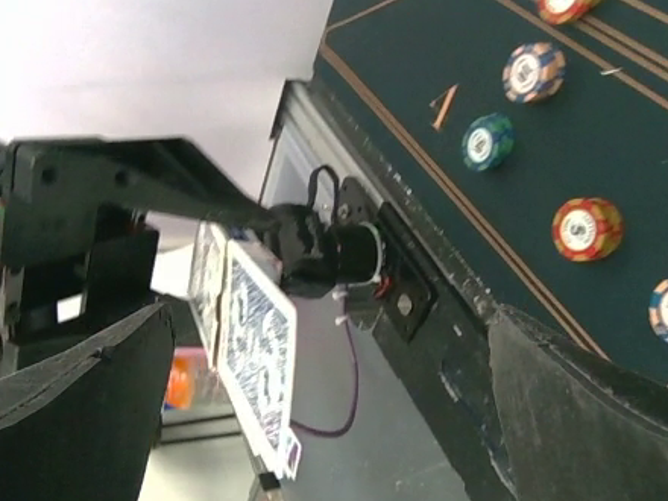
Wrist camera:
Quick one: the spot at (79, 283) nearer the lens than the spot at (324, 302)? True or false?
True.

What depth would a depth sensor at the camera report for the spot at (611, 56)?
37.9cm.

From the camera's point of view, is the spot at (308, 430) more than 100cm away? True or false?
False.

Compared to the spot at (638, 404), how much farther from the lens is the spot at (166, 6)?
59.5cm.

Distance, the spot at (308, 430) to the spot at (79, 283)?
54.4cm.

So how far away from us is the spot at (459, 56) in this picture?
50.9cm.

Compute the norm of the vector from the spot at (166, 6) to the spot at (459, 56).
36.5cm.

